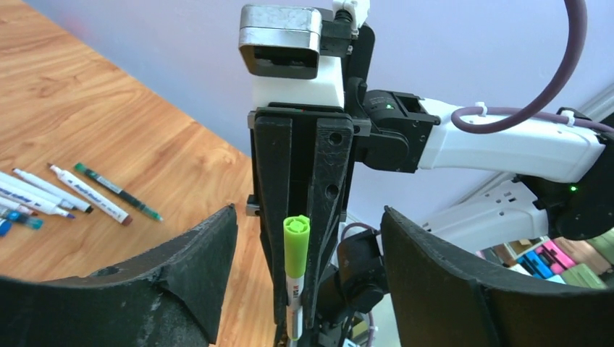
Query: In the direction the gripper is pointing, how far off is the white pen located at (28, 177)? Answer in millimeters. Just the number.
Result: 123
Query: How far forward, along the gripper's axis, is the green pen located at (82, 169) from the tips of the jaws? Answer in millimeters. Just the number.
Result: 162
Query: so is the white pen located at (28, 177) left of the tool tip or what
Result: yes
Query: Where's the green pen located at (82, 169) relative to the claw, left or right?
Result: left
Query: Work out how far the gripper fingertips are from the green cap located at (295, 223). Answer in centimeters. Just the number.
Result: 1.2
